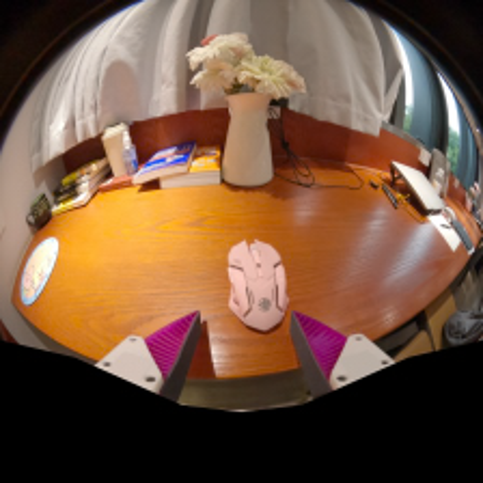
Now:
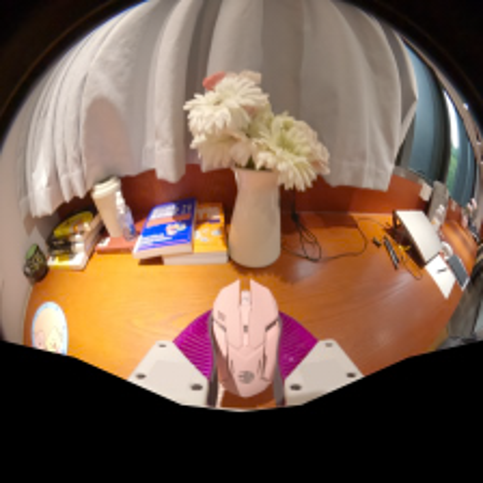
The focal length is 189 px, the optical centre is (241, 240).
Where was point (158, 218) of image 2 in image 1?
[160, 156]
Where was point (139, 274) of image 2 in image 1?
[137, 198]
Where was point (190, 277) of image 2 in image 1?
[185, 195]
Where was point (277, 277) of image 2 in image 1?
[268, 193]
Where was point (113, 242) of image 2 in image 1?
[116, 179]
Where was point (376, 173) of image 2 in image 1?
[364, 118]
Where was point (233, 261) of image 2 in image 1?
[226, 182]
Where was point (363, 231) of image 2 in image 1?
[359, 176]
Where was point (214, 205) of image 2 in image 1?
[212, 147]
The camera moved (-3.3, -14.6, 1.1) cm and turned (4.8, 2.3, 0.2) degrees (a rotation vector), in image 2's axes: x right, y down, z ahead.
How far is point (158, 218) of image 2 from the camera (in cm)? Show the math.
In image 1: (160, 156)
Lens distortion: too large to triangulate
Depth ≈ 47.2 cm
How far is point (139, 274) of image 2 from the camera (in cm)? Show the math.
In image 1: (137, 198)
Lens distortion: too large to triangulate
Depth ≈ 38.5 cm
